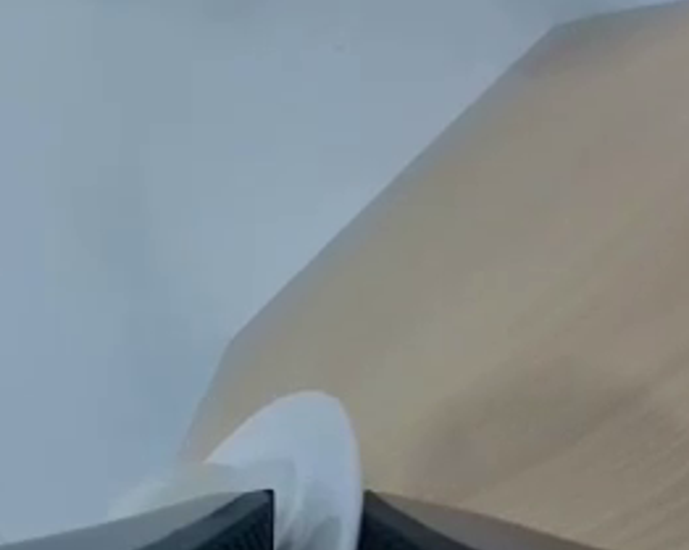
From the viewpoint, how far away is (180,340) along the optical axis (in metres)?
0.883

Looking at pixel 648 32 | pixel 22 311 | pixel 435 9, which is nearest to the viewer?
pixel 648 32

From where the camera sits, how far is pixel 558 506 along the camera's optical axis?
0.144 meters

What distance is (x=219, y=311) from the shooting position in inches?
33.24

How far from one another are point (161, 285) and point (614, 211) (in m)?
0.826

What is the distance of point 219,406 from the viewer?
1.930 ft

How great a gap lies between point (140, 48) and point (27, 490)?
1.752 meters

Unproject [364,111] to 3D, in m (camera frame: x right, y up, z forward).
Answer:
(0.036, 0.282, 0.669)

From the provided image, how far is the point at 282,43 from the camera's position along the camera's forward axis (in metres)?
0.625

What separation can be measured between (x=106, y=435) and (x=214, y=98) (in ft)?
3.380

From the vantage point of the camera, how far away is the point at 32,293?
84.6 cm

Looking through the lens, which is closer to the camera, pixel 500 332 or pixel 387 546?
pixel 387 546

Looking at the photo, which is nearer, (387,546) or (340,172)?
(387,546)

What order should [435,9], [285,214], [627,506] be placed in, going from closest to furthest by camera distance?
[627,506], [435,9], [285,214]

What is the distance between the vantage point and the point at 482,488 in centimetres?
17.9

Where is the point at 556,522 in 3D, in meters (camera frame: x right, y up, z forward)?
(0.091, -0.102, 0.140)

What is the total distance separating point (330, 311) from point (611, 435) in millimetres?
383

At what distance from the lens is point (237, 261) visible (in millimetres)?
793

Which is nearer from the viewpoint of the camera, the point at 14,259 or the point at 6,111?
the point at 6,111

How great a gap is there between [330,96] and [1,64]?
69.7 centimetres

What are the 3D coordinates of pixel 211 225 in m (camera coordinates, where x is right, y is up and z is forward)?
(-0.262, 0.101, 0.762)

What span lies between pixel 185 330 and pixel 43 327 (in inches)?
17.03

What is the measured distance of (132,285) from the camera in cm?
82.6
